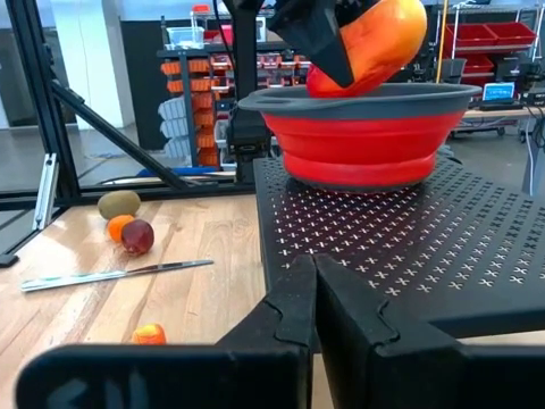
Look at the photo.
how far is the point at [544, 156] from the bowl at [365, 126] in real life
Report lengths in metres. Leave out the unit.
3.24
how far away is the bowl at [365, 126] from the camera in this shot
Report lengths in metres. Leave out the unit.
0.26
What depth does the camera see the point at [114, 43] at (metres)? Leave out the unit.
4.89
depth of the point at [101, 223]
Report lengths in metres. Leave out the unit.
0.65
